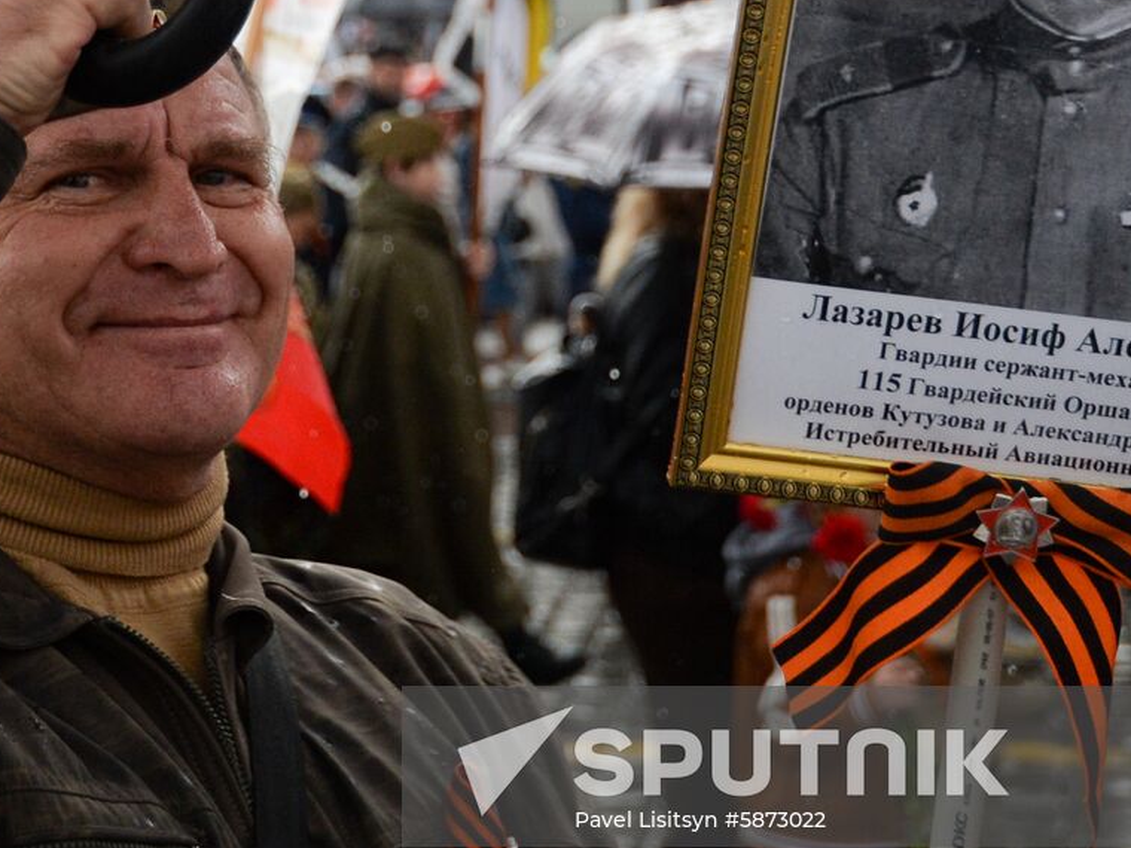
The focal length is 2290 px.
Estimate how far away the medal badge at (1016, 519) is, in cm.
193.9
